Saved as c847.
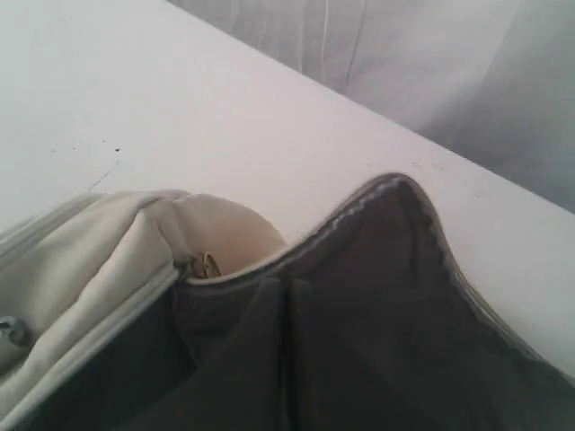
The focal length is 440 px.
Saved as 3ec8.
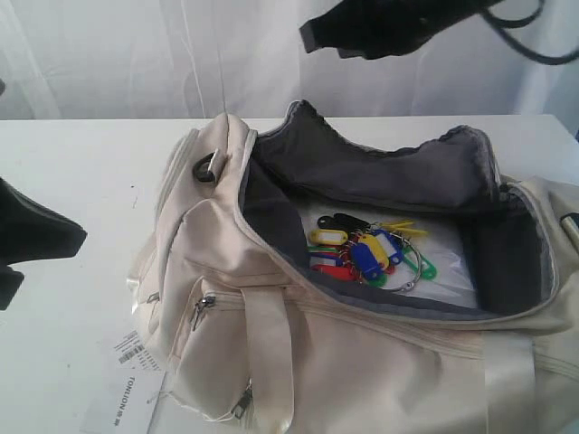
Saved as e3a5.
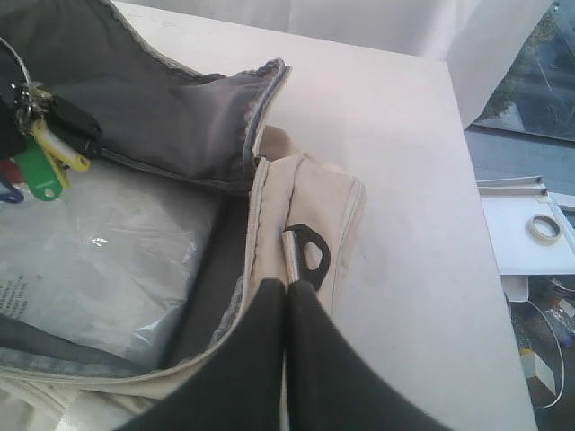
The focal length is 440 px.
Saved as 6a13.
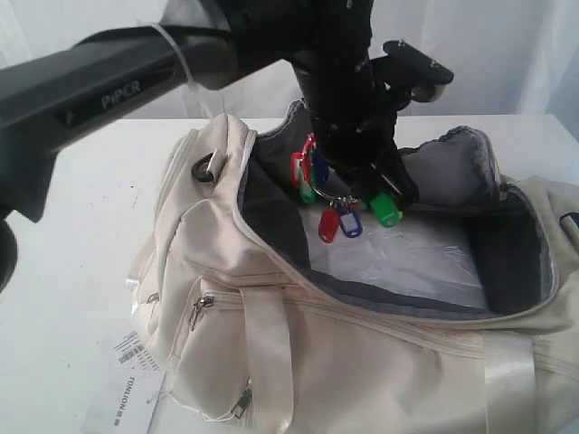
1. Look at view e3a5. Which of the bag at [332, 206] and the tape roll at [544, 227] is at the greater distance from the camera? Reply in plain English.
It would be the tape roll.
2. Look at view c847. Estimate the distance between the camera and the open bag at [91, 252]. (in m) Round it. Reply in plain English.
Roughly 0.22 m from the viewpoint.
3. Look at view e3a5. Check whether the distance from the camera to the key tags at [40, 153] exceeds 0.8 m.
No.
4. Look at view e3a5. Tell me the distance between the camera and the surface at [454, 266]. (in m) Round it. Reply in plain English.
It's roughly 0.49 m from the lens.
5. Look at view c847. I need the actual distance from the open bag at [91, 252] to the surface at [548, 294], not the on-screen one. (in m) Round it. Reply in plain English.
I'd say 0.38 m.
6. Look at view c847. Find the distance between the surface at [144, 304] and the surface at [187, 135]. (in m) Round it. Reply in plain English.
Looks like 0.31 m.
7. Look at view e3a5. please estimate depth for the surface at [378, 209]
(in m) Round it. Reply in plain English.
I'd say 0.52 m.
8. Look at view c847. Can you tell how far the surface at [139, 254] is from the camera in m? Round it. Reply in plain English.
0.21 m from the camera.
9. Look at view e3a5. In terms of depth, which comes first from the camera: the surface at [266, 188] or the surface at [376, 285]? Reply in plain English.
That's the surface at [266, 188].
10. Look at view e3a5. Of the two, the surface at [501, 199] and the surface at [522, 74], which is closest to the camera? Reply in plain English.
The surface at [501, 199] is closest.
